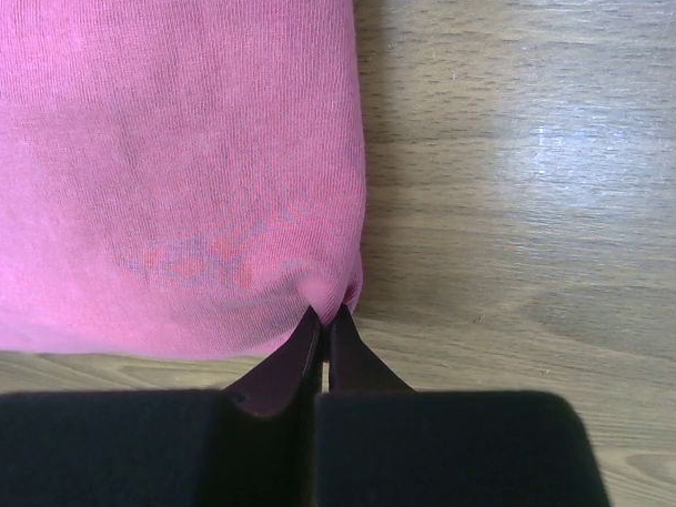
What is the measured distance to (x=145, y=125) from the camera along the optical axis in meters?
0.121

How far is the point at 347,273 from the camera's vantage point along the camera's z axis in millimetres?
130

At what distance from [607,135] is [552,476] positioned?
9.9cm

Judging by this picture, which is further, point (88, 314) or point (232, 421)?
point (88, 314)

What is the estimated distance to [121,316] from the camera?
15.8 cm

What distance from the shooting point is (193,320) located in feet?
0.502

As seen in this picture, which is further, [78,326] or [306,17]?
[78,326]

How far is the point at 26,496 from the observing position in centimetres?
3.0

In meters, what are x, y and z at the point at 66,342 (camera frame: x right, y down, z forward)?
(-0.110, 0.036, 0.176)

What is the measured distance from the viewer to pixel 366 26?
0.102 metres

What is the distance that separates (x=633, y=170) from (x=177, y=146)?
120mm

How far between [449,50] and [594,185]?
2.00 inches

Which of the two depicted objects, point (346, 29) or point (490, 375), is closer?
point (346, 29)

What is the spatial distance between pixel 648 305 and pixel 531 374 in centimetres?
4.4

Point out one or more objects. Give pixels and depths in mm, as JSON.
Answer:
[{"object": "cloth", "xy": [210, 164], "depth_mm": 124}]

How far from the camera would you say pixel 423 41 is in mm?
101

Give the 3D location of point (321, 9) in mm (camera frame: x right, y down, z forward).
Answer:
(-4, -55, 98)

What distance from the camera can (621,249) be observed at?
0.118 meters
